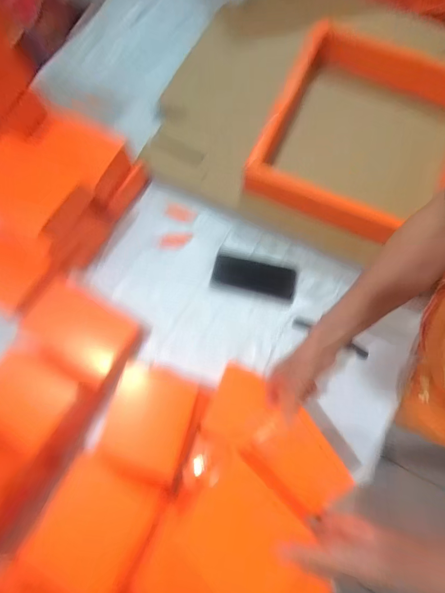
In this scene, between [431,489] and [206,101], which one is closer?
[431,489]

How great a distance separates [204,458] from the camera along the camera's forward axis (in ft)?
1.429

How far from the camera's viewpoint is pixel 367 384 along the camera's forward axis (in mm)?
560

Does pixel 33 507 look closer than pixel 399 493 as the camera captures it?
Yes

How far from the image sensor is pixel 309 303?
0.571 meters

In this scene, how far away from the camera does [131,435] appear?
1.466ft

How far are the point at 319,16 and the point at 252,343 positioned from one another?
0.874 metres

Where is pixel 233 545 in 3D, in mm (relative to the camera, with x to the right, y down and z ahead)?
(14, 294, 352)

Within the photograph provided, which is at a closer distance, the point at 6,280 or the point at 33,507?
the point at 33,507

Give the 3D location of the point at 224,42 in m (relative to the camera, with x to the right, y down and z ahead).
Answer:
(0.003, -0.546, 0.643)

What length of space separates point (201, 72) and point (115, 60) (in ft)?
1.036

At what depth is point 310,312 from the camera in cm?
56.5

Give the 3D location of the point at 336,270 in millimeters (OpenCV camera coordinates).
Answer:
(220, -51, 578)

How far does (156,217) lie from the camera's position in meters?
0.594

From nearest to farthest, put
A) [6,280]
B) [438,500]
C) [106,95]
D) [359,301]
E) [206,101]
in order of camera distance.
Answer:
[359,301]
[438,500]
[6,280]
[206,101]
[106,95]

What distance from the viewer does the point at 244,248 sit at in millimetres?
589

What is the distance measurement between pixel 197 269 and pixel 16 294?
30.9 centimetres

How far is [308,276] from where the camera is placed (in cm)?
57.8

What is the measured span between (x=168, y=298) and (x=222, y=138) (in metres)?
0.533

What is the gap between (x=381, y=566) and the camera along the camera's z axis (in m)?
0.294

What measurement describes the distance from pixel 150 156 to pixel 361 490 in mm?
698

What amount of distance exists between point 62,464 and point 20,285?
11.31 inches

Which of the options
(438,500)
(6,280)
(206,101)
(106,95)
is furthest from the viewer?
(106,95)
